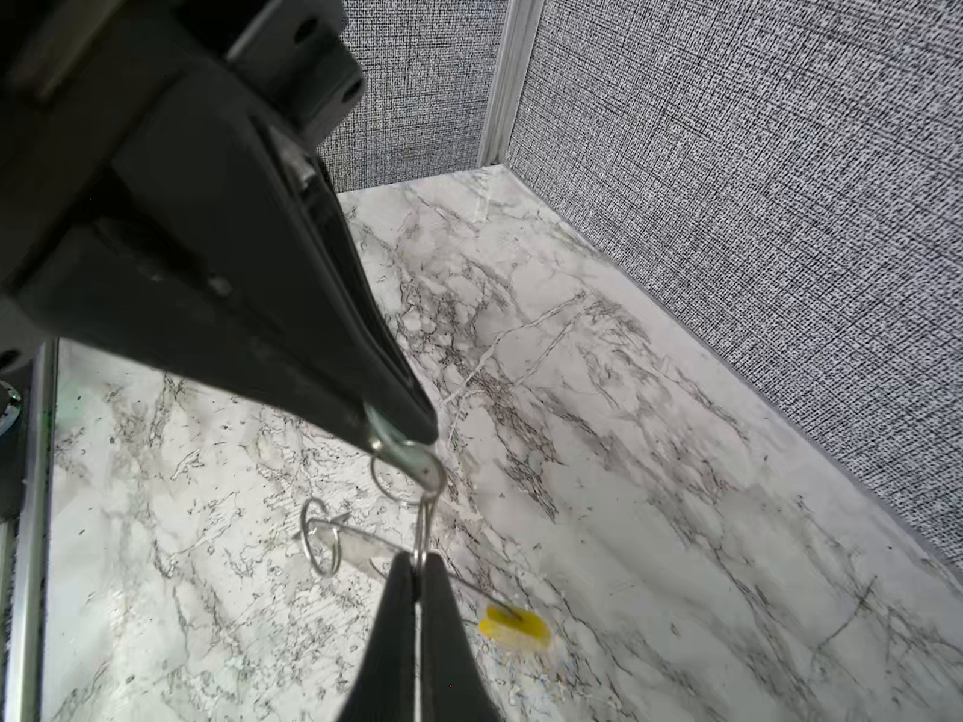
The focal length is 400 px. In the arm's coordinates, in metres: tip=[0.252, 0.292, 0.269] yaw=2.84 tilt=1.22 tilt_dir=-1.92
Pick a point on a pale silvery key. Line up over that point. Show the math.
Pale silvery key: at (412, 461)
Going straight down, the gripper lands at: (374, 691)
Gap right in the picture ≈ -0.003 m
Gap up in the picture ≈ 0.019 m
Picture right, in the arm's axes = (cos(yaw), sin(yaw)) = (cos(2.84), sin(2.84)) = (-0.955, 0.297)
Picture up, in the arm's axes = (-sin(yaw), cos(yaw)) = (-0.297, -0.955)
Move = gap right * picture right + gap up * picture up = -0.003 * (-0.955, 0.297) + 0.019 * (-0.297, -0.955) = (-0.003, -0.019) m
Goal = tip + move = (0.252, 0.292) + (-0.003, -0.019) = (0.249, 0.273) m
Length of the move = sqrt((-0.003)^2 + (-0.019)^2) = 0.019 m
Lined up before moving (within 0.02 m)? 0.019 < 0.02, so yes
